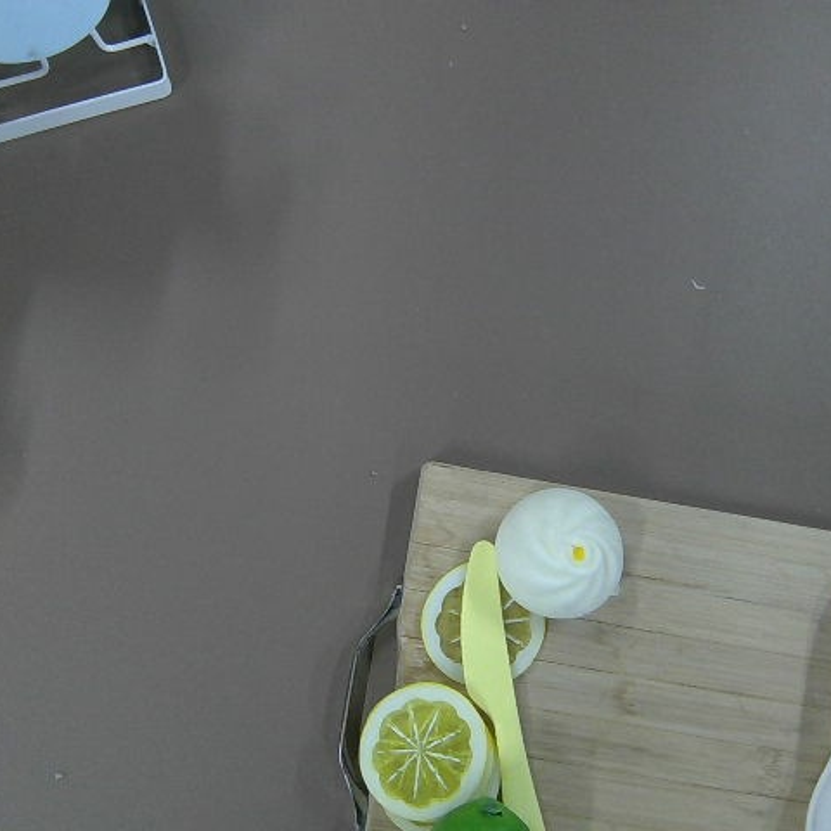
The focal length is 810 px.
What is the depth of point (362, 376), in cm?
41.4
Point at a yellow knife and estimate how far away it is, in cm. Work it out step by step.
Position in the image: (490, 688)
Endpoints: (469, 693), (513, 686)
Span in pixels = √((513 − 469)² + (693 − 686)²) = 45 px
Physical span ≈ 2.1 cm
Distance from the camera = focal length × physical span / span in pixels = 810 × 2.1 / 45 = 37.8 cm
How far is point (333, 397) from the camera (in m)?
0.411
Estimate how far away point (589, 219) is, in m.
0.433
